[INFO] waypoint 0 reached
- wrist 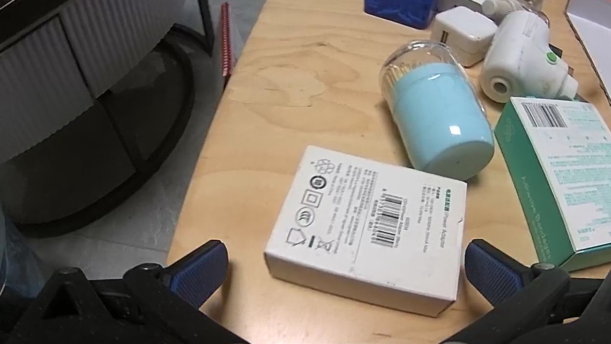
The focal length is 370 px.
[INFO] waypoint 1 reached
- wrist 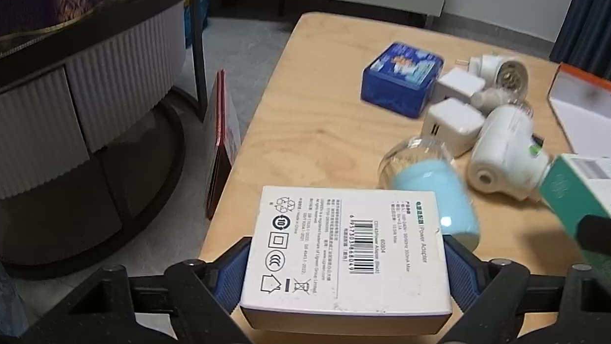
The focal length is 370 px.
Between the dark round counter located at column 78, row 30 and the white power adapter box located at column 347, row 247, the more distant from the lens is the dark round counter.
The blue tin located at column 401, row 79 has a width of 2.3 inches.
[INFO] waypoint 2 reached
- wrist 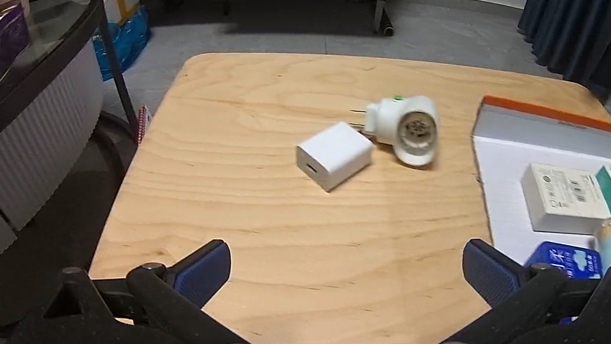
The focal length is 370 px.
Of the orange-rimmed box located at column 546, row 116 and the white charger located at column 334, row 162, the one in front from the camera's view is the white charger.
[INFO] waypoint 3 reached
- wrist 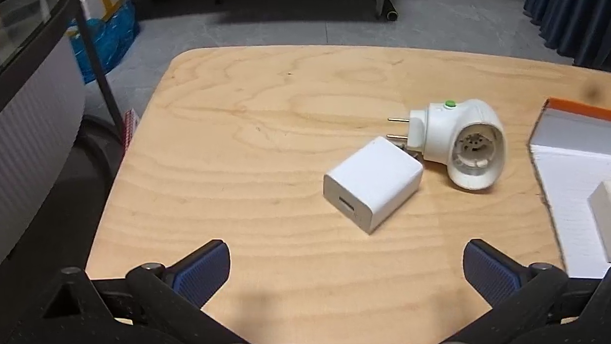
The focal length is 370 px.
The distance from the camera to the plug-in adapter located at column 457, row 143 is 9.1 inches.
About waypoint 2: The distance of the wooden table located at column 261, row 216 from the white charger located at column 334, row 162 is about 2.7 inches.
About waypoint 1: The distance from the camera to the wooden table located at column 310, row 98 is 12.8 inches.
